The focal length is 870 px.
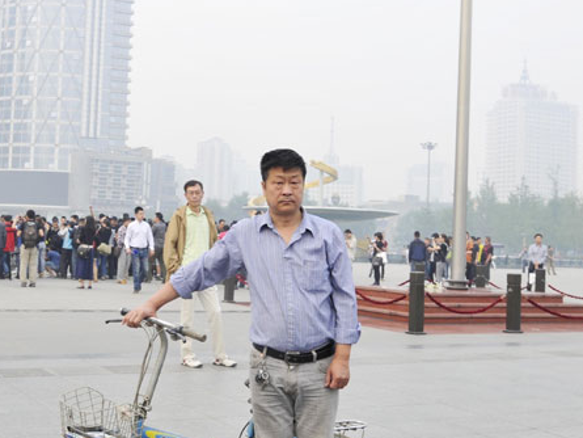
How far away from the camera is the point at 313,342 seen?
12.2ft

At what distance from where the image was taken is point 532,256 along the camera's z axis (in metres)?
24.8

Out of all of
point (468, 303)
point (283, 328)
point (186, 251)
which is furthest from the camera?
point (468, 303)

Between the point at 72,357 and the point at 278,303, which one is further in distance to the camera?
the point at 72,357

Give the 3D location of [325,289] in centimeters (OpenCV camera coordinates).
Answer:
(14, 31, 381)

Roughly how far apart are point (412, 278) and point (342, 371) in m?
9.78

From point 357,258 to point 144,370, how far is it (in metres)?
46.5

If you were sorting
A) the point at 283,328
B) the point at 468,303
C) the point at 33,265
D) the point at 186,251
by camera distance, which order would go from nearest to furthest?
1. the point at 283,328
2. the point at 186,251
3. the point at 468,303
4. the point at 33,265

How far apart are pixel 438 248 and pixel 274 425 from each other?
25.0 metres

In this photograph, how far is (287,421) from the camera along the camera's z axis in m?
3.76

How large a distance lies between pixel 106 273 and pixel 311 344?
20265 mm

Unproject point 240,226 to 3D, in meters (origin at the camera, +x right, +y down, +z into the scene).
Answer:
(-0.23, 0.03, 3.87)

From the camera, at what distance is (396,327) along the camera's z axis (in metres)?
14.3

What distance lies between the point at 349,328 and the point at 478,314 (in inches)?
474

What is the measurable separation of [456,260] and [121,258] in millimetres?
9345

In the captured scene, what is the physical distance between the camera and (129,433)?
12.0 ft

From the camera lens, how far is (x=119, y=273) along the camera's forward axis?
22.0 meters

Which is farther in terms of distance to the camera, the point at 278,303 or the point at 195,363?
the point at 195,363

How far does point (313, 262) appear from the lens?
3.76 meters

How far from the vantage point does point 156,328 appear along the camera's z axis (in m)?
3.81

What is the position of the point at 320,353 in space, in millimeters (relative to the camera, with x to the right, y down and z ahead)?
(119, 574, 3749)

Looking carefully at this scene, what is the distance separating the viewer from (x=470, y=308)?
1514 cm
